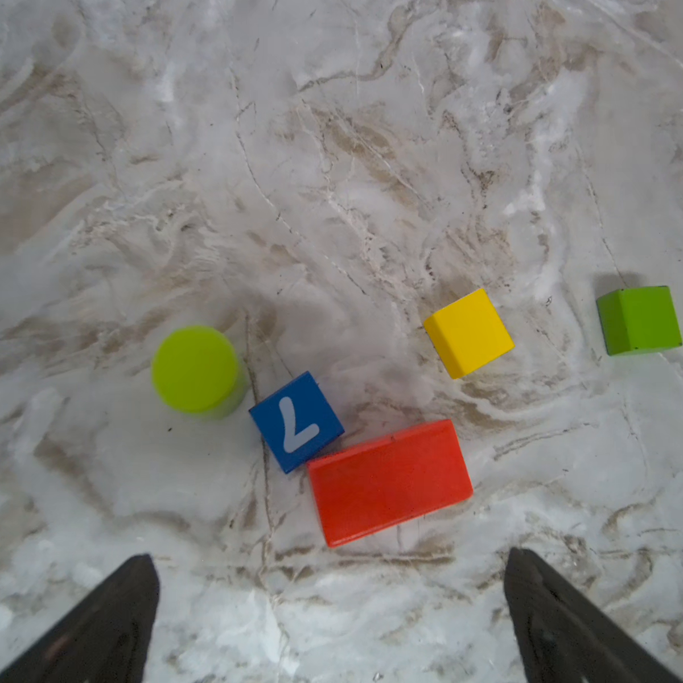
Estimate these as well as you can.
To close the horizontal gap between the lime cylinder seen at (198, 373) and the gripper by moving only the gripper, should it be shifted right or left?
left
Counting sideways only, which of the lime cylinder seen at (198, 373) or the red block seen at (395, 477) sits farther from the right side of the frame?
the lime cylinder
